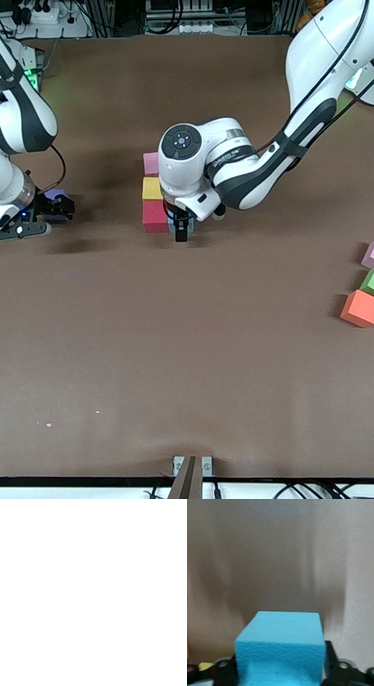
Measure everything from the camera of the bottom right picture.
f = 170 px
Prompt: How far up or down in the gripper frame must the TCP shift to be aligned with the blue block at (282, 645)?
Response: About 0.03 m up.

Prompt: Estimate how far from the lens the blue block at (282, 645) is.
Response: About 0.11 m.

